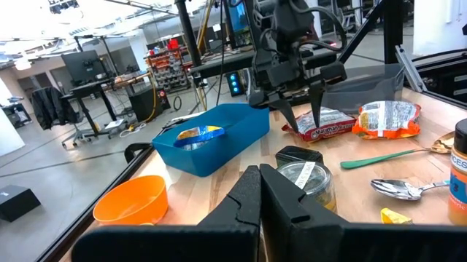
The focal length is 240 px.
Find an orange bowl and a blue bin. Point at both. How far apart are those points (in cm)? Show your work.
Orange bowl: at (140, 212), depth ≈ 35.2 cm
Blue bin: at (244, 120), depth ≈ 52.9 cm
Gap in the image plane ≈ 21.9 cm
Depth gap = 52.9 - 35.2 = 17.7 cm
Total distance = √(gap in the image plane² + depth gap²) = √(21.9² + 17.7²) = 28.2 cm
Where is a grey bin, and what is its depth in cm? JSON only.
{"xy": [383, 89], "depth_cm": 50.7}
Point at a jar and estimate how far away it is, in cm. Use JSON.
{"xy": [311, 178], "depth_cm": 20.2}
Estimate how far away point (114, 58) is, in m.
4.69
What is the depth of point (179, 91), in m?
5.14
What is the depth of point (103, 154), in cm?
348.7
